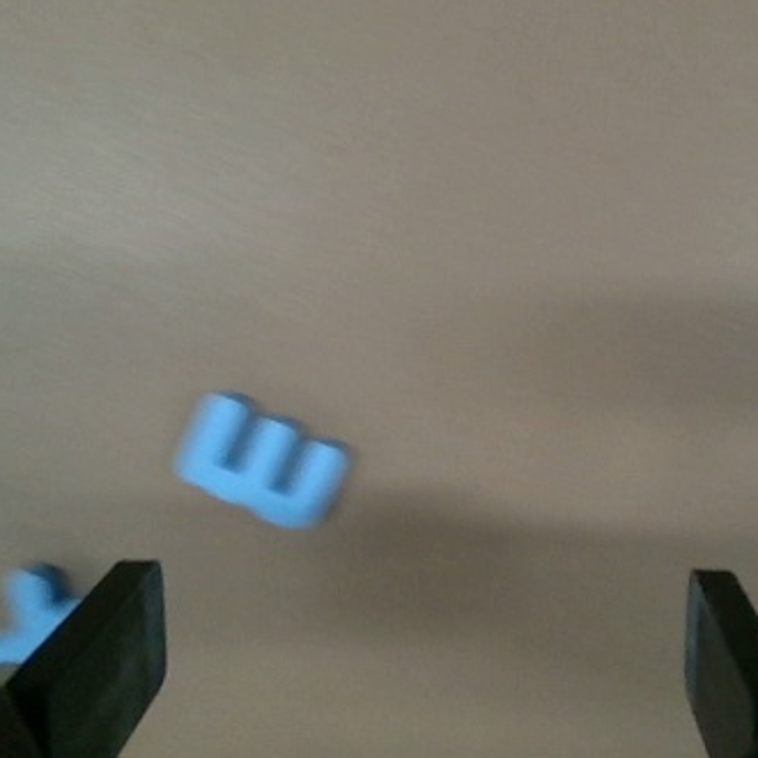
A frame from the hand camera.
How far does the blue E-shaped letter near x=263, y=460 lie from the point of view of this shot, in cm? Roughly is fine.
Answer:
about 23 cm
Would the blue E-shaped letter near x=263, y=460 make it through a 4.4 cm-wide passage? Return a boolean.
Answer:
true
